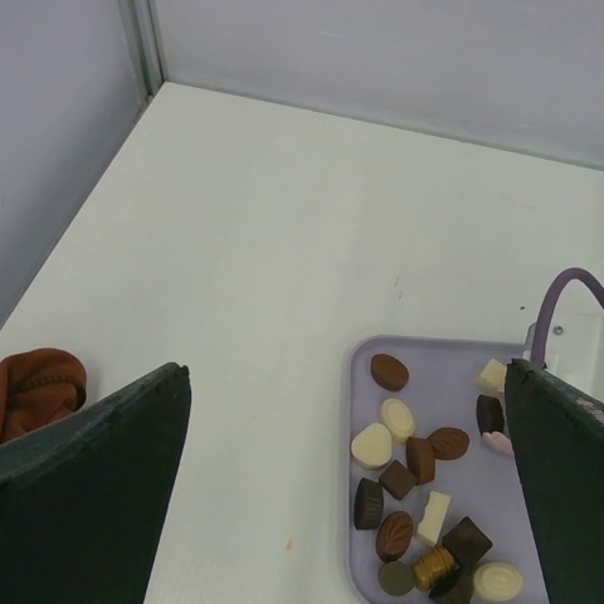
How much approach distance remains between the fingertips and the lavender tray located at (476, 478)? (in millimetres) 85 mm
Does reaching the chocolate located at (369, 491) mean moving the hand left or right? right
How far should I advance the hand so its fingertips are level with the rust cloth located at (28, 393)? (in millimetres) 113 mm
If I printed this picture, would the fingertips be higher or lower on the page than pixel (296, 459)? higher
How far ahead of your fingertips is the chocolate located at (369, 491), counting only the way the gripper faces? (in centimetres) 7 cm
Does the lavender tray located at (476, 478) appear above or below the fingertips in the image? below
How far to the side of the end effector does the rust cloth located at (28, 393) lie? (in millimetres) 225 mm to the left
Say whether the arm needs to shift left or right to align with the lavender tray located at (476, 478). right
